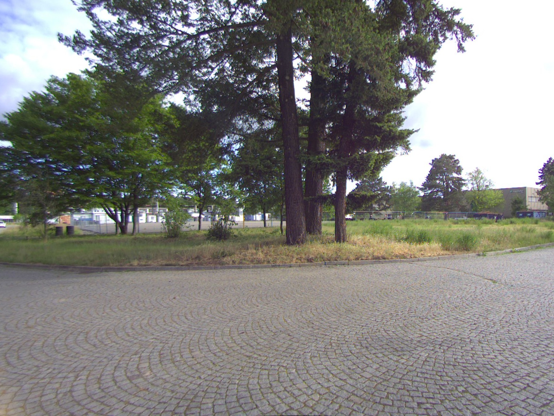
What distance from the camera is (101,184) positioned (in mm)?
21428

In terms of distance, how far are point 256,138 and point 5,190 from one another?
1585cm

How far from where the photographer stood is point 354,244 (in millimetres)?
12547

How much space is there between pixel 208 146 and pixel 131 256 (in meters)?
6.84

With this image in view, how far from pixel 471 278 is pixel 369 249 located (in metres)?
5.00

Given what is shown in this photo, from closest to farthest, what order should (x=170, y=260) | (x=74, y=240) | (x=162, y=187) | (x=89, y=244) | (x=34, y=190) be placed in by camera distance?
(x=170, y=260) → (x=89, y=244) → (x=74, y=240) → (x=34, y=190) → (x=162, y=187)

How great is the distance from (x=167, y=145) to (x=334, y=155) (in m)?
6.63

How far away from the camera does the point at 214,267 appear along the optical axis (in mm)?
10530

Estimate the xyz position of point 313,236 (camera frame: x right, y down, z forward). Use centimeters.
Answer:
(156, 119, 1453)

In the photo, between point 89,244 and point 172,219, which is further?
point 172,219

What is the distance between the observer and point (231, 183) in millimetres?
12738

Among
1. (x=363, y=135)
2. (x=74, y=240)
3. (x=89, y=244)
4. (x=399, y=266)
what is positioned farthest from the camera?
(x=74, y=240)

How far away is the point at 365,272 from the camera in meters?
8.70

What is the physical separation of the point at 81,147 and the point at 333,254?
18.2 m

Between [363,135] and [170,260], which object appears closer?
[170,260]

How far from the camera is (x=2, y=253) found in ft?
45.4

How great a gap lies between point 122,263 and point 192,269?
108 inches

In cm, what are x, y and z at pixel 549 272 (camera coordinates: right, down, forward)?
(688, 156, 820)

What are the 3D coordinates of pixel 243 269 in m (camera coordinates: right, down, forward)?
(-0.96, 1.73, 10.08)

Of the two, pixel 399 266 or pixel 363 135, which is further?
pixel 363 135

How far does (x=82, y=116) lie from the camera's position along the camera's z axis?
21158mm

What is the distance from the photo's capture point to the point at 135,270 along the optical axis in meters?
10.4

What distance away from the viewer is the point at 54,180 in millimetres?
21215
